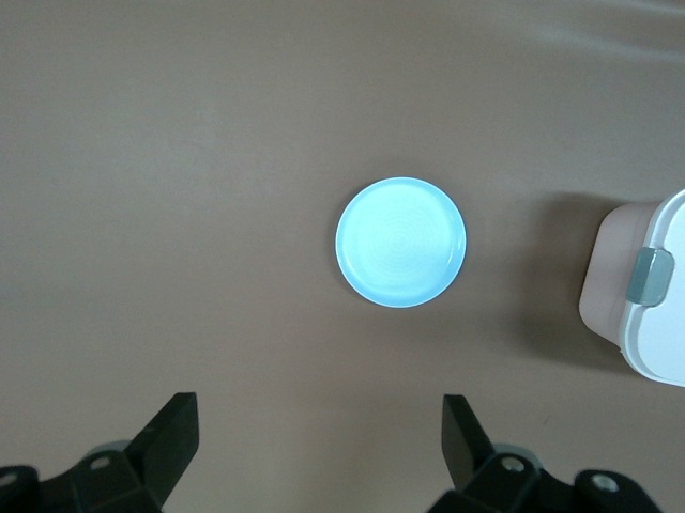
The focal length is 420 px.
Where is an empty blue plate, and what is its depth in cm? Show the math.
Location: (402, 243)
Edges: (335, 242), (466, 242)
Span in pixels = 466 - 335 = 131 px
Real span ≈ 18.7 cm
Depth = focal length · real span / span in pixels = 420 · 18.7 / 131 = 60.0 cm
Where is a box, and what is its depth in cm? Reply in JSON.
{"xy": [653, 299], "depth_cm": 46.7}
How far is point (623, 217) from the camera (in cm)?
55.2
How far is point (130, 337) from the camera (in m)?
0.61
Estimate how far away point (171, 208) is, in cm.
58.8
